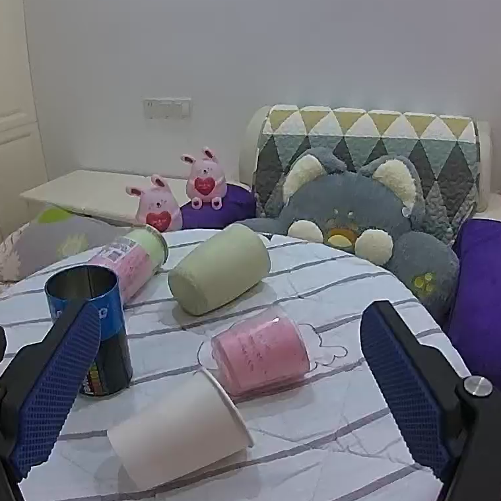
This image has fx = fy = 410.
1. If a grayscale depth render shows close things white and distant things black, which would be whiter, the pale green cup at (220, 276) or the white paper cup at (180, 428)?
the white paper cup
2. In a frame centered on the white paper cup at (180, 428) with image x pointing right, is the x coordinate of the pink cup at (263, 356) positive or negative?
positive
3. The blue metal cup at (113, 355) never gets reached by a sideways scan starting at the image centre if the scan goes which way, left or right?
right
4. Reading the picture upward from its lower edge, which comes last, the pale green cup at (220, 276) or the white paper cup at (180, 428)?
the pale green cup
5. From this camera angle, which side of the blue metal cup at (113, 355) should you avoid searching to find the pink cup at (263, 356): right or left?
left
